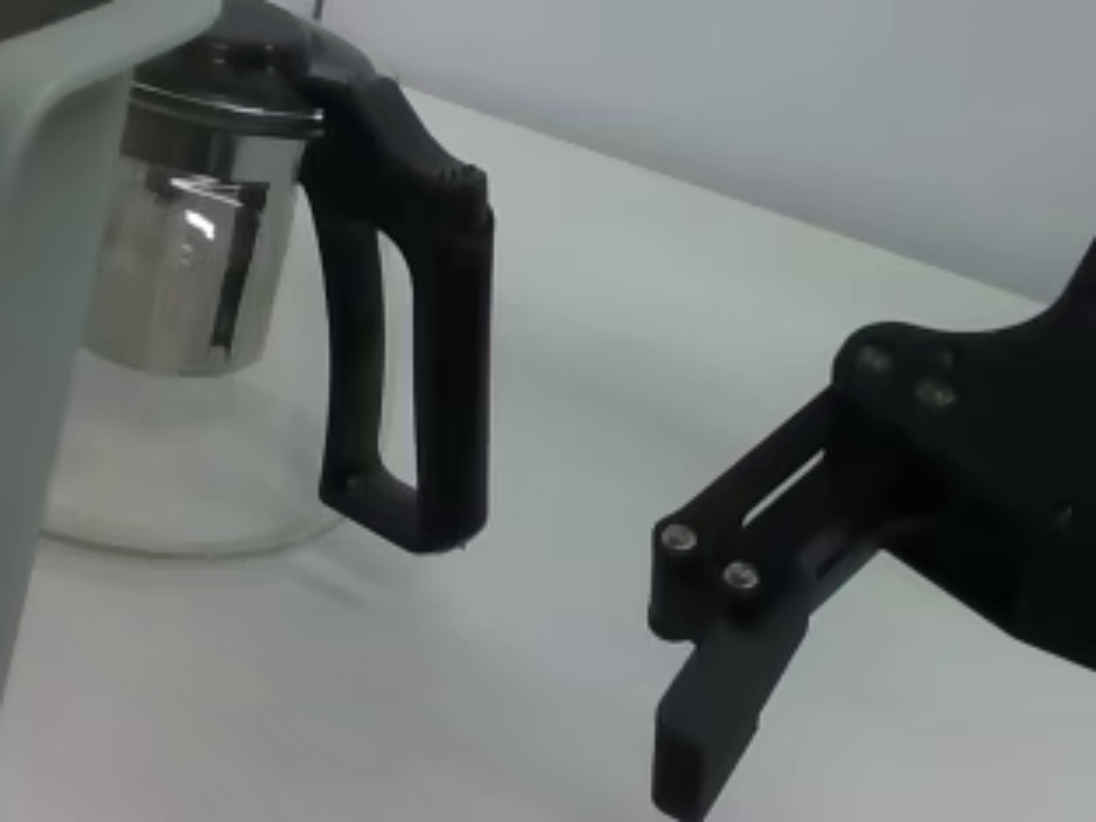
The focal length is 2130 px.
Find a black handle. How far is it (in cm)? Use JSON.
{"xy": [376, 173], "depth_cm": 46.7}
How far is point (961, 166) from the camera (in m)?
0.872
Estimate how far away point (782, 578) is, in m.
0.312
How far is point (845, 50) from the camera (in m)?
0.869
